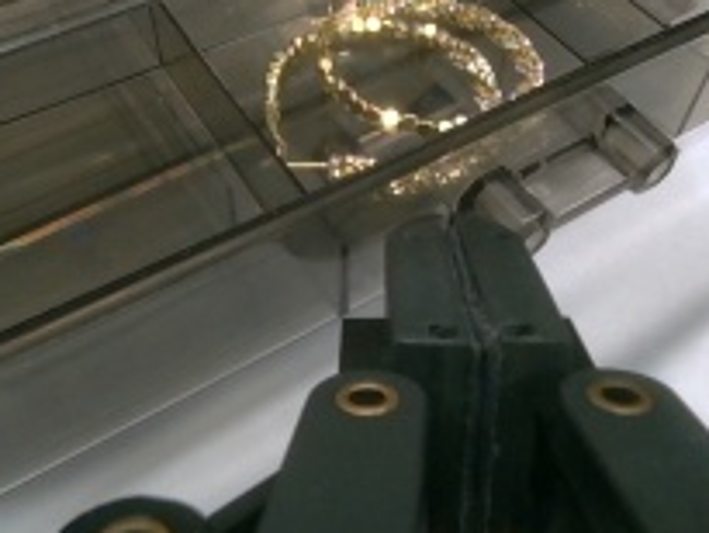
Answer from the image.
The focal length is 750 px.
the surface at (402, 365) depth estimate: 8.0 cm
closest to lens, the surface at (506, 423) or the surface at (268, 413): the surface at (506, 423)
depth at the surface at (492, 489): 8.0 cm
dist the surface at (506, 423) to the surface at (492, 489): 0.7 cm
the surface at (492, 448) depth (from camera): 8.0 cm
the surface at (174, 437) observed depth: 17.7 cm
distance the surface at (586, 496) to the surface at (402, 365): 2.3 cm
sensor-to-surface at (586, 496) distance: 6.6 cm
